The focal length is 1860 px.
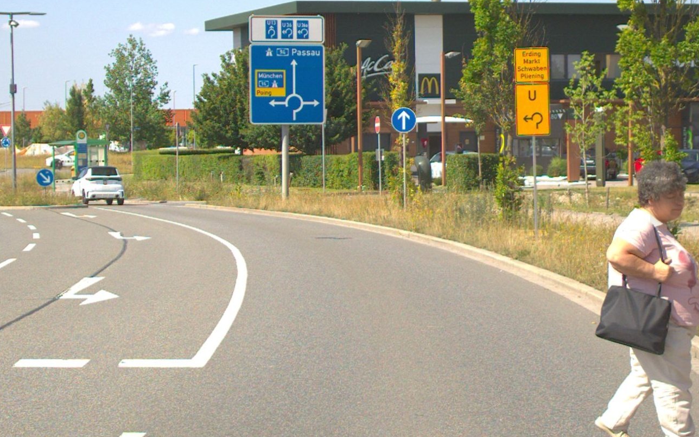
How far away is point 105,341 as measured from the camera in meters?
15.2

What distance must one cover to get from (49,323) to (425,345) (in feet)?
12.6

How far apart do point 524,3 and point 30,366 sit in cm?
2141

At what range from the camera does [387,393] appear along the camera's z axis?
11969mm

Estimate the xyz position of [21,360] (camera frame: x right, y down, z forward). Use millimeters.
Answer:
(-2466, 1057, 13955)

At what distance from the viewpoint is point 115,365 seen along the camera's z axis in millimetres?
13521

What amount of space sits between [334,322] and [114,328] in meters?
2.17

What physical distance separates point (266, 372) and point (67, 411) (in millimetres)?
2388

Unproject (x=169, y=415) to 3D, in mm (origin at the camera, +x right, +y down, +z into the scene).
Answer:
(-1060, 1150, 10963)

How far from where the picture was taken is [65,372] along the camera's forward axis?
13.0 metres

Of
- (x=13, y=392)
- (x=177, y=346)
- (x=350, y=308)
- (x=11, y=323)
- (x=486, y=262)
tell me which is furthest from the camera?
(x=486, y=262)

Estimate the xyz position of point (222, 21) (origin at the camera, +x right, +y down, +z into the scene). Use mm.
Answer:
(-4116, -6319, 60020)

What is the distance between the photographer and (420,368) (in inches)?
530

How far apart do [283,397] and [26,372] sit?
2201 mm

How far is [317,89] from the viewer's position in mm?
60759

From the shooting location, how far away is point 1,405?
37.1 feet

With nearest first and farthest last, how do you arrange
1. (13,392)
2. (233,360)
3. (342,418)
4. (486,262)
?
(342,418) → (13,392) → (233,360) → (486,262)

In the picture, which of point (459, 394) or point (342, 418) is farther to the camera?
point (459, 394)

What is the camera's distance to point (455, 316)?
1798 centimetres

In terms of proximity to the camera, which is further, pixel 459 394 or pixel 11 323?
pixel 11 323

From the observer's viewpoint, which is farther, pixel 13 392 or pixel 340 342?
pixel 340 342

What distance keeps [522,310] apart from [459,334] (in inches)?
110

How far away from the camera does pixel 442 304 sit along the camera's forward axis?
19.4m
